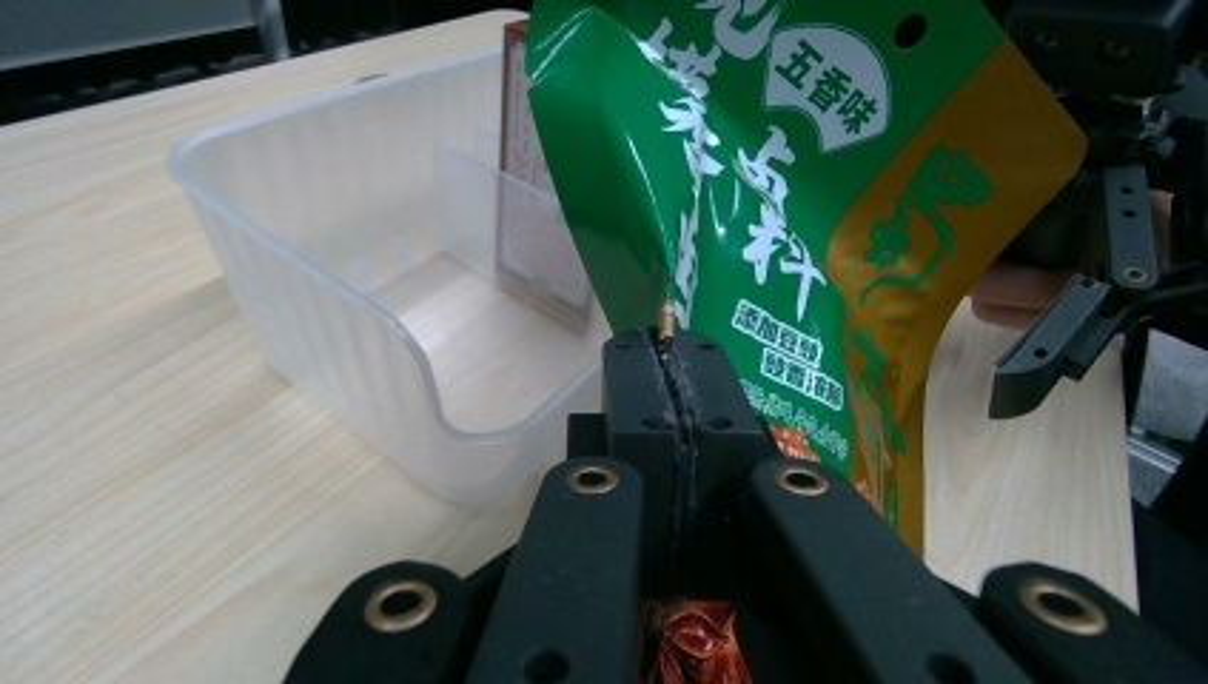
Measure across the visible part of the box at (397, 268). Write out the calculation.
Physical size ≈ 16.7 cm
Edges: (329, 97), (489, 500)
Apparent size = √((489 − 329)² + (500 − 97)²) = 434 px
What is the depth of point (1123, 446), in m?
0.303
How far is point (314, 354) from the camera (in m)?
0.210
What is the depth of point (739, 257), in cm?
13.4
